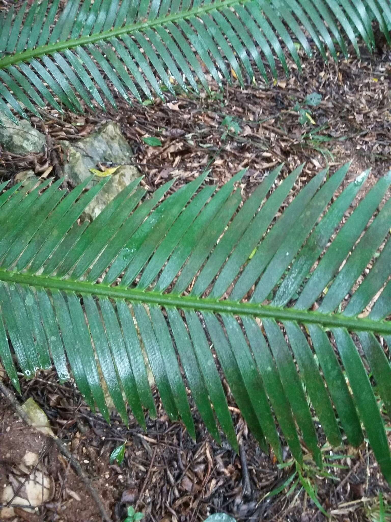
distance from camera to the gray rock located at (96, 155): 1136 millimeters
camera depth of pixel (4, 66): 867 millimeters
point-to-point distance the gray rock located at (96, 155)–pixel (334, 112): 743 millimeters
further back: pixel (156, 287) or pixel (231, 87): pixel (231, 87)
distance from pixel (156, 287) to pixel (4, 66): 556 millimeters
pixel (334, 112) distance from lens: 1379 millimeters
